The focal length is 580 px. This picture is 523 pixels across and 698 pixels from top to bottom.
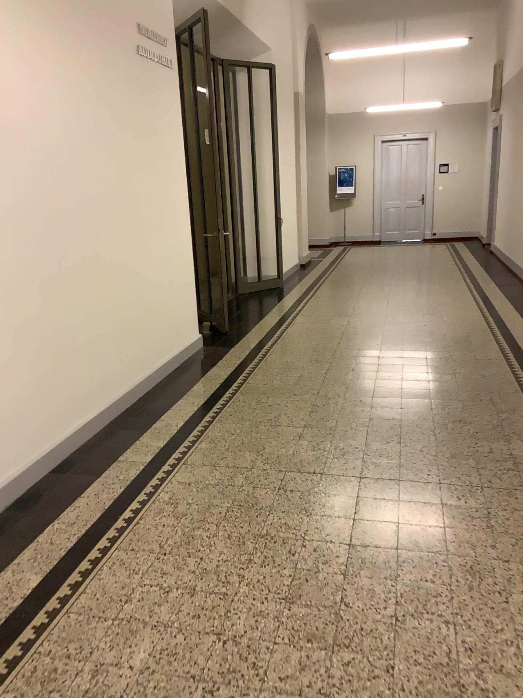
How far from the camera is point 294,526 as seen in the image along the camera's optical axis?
266 centimetres

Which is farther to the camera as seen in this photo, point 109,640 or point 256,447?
point 256,447

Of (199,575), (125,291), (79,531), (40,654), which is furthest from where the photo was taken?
(125,291)

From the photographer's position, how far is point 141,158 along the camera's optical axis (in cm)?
444

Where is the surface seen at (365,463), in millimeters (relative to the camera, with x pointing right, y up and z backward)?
(581, -678, -3227)

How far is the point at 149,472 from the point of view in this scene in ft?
10.7

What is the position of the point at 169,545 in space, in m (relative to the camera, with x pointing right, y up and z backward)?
(-0.40, -0.90, -2.56)

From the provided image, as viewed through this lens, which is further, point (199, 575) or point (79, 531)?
point (79, 531)

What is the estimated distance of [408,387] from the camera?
14.3 feet

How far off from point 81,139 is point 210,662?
3019 mm

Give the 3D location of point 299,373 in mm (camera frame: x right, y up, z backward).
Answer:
(325, -267, -4812)

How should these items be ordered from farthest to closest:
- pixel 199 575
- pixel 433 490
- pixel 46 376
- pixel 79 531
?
pixel 46 376 > pixel 433 490 > pixel 79 531 > pixel 199 575

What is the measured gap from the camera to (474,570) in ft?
7.56

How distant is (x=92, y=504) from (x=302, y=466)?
1.13 m

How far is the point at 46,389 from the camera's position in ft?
10.8

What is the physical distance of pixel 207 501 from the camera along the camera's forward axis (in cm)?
290

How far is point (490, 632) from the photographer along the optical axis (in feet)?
6.56

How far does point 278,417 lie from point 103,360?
4.09ft

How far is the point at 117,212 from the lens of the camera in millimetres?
4074

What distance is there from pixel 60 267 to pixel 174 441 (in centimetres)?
126

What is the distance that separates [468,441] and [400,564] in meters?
1.30

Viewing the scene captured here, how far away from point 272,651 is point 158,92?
14.0 feet

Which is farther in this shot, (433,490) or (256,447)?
(256,447)
